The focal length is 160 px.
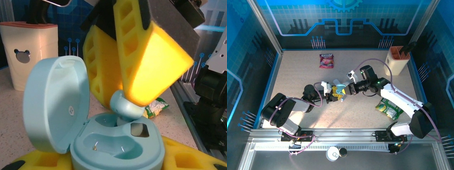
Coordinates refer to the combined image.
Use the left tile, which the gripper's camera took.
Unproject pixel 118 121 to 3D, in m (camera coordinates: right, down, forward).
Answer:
(0.003, 0.020, 0.086)

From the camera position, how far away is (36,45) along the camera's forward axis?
1.467 feet

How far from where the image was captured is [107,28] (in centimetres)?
12.4

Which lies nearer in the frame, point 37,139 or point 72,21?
point 37,139

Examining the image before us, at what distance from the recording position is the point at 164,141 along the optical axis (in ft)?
0.247

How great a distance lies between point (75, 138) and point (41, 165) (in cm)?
1.7

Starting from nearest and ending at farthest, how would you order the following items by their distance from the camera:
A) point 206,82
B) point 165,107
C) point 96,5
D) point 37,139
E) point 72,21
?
point 37,139 < point 96,5 < point 206,82 < point 165,107 < point 72,21

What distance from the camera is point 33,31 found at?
16.92 inches

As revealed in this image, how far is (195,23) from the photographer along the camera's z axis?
0.120 metres

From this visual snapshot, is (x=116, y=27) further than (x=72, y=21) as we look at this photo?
No

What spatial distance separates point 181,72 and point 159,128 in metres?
0.342

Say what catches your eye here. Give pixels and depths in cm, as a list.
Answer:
- open pale-blue pebble-shaped charging case (116, 151): 6.9 cm

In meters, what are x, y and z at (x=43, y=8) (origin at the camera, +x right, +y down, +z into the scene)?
(-0.209, -0.229, 0.482)

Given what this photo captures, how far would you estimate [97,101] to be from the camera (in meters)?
0.495

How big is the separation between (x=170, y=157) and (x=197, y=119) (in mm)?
416

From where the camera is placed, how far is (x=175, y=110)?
0.480 meters

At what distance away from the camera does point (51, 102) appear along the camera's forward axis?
62 mm

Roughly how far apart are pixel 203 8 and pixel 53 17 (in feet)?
1.988
